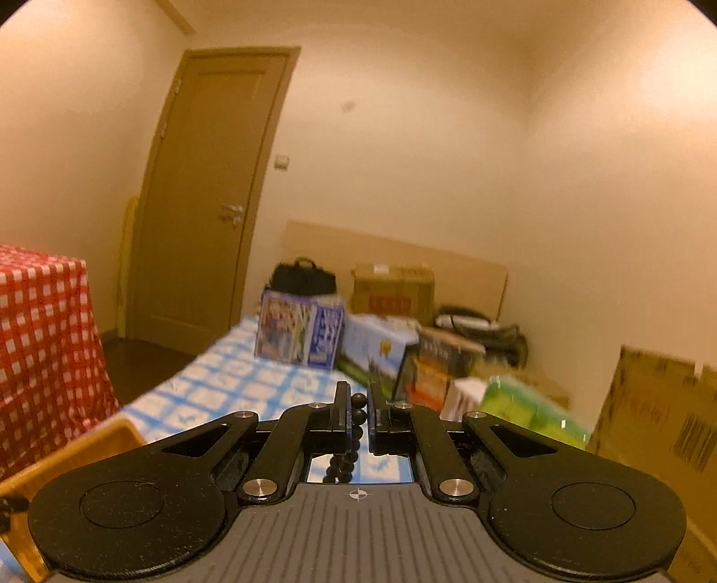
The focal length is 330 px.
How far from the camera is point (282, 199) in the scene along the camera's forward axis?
1931 mm

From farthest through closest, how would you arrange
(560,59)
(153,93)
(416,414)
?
(153,93) → (560,59) → (416,414)

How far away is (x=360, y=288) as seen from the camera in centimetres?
176.0

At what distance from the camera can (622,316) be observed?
0.91m

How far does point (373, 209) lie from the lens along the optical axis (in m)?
1.92

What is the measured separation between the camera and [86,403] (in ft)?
2.37

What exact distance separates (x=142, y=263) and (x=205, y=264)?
0.53m

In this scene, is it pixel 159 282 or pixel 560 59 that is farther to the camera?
pixel 159 282

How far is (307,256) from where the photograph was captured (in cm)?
192.9

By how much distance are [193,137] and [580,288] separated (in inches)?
96.16

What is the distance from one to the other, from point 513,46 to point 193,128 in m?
2.38

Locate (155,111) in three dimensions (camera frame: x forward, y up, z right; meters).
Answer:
(1.799, 1.446, -1.482)

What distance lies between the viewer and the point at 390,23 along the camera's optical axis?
5.620ft

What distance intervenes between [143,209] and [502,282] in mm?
2473

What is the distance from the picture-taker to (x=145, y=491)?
48mm

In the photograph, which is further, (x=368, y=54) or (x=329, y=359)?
(x=368, y=54)

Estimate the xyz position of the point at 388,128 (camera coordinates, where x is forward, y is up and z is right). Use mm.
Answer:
(1837, 1114, 192)
